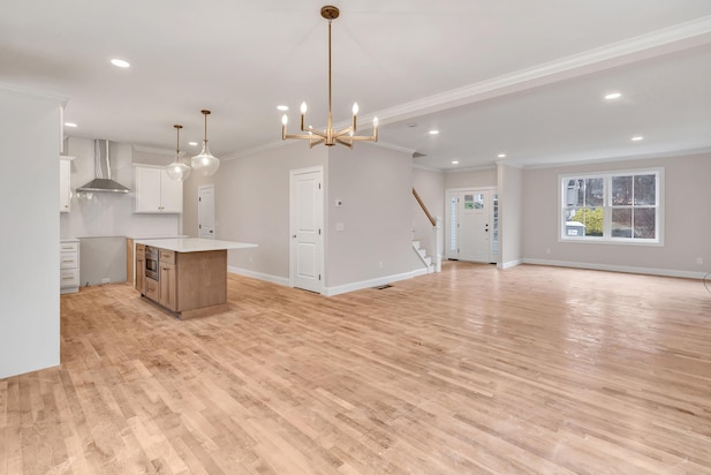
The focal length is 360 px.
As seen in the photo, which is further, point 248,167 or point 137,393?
point 248,167

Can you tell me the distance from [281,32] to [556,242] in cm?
885

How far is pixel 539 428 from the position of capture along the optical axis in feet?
7.09

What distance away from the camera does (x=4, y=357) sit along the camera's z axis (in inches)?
111

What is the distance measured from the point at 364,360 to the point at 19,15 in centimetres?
378

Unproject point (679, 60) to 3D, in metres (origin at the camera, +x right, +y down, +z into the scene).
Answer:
(2.92, -1.59, 3.27)

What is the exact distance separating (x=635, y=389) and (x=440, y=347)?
150 cm

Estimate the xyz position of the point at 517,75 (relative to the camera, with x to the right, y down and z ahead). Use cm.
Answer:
(161, -160, 356)

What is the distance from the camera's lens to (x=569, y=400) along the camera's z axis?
250 cm

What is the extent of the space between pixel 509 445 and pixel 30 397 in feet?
10.5

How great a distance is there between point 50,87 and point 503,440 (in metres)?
5.51

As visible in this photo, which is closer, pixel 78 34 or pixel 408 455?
pixel 408 455

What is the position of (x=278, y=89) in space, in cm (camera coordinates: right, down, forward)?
(-87, -167, 402)

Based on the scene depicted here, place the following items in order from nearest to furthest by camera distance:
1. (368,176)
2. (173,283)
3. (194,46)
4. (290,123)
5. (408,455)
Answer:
(408,455)
(194,46)
(173,283)
(290,123)
(368,176)

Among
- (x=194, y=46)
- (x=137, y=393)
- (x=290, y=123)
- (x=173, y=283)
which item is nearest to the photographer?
(x=137, y=393)

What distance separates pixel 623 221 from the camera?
8404 mm

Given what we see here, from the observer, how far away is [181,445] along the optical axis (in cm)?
196

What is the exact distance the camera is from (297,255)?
248 inches

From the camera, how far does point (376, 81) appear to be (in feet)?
12.4

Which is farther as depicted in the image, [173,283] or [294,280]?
[294,280]

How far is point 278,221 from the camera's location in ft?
21.9

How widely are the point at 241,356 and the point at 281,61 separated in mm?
2764

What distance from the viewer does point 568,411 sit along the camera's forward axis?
236 cm
